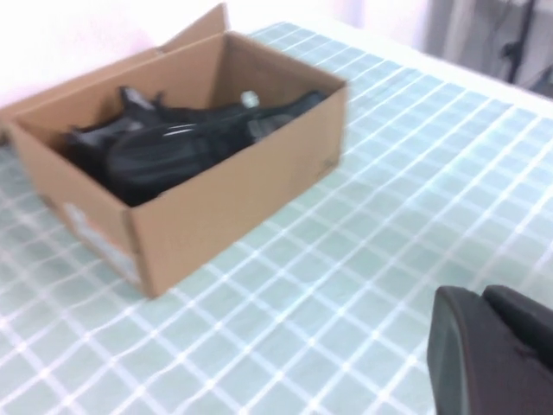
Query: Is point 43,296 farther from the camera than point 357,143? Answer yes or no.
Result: No.
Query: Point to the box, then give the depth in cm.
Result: 234,199, 52.6 cm
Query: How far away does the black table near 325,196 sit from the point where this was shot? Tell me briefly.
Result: I can't tell, because I don't see any black table.
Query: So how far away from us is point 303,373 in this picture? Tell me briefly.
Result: Estimated at 46.1 cm.
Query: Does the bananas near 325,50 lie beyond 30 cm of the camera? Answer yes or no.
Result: I don't see any bananas in this image.
